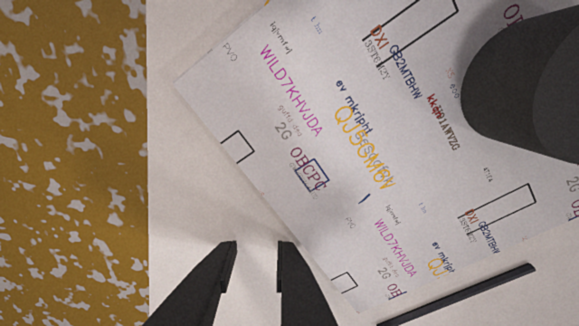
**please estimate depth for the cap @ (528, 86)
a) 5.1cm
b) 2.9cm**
a

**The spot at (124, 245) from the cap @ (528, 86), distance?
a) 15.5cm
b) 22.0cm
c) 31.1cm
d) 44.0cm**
a

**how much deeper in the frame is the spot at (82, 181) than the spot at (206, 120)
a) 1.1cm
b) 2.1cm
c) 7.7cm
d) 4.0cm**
b

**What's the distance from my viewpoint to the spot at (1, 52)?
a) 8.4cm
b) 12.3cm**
a

